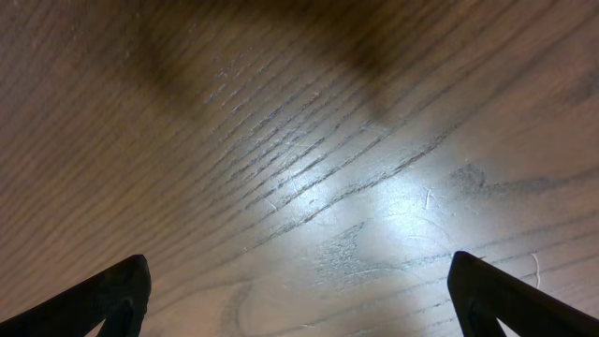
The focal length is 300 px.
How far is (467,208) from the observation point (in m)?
0.143

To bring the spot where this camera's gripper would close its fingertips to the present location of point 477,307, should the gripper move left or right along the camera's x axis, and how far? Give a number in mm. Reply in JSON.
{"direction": "right", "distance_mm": 48}

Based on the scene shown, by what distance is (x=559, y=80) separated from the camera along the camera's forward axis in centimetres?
11.4

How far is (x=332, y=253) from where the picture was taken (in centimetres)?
16.1

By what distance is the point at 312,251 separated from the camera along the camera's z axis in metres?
0.161

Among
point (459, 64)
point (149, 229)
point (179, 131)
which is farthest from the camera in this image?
point (149, 229)

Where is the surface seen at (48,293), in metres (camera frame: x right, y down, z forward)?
(-0.159, 0.081, 0.192)

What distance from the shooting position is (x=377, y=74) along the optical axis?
0.387ft

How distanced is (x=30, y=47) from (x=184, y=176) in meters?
0.079

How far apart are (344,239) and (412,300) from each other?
0.195 feet

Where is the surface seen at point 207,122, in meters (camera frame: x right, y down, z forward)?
(-0.039, -0.020, 0.132)

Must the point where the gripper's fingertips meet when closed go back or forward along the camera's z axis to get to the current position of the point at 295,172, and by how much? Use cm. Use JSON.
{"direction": "forward", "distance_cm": 4.6}

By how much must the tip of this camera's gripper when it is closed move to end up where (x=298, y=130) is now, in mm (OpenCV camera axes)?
(1, -51, 36)

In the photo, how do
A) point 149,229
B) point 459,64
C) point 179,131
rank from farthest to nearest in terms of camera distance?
1. point 149,229
2. point 179,131
3. point 459,64

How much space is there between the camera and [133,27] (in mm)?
116

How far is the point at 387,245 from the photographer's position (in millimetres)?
156

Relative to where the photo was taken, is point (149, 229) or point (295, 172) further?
point (149, 229)

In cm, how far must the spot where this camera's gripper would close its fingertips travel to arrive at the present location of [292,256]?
7.0

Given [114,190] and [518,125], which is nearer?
[518,125]

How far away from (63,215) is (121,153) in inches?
2.29

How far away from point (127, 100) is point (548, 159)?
18.3cm

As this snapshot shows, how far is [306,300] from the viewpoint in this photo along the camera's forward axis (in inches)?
7.04

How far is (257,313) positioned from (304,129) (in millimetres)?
123

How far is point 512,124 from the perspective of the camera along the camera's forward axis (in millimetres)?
123

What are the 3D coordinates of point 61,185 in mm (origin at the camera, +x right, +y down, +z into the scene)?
(-120, 9, 153)
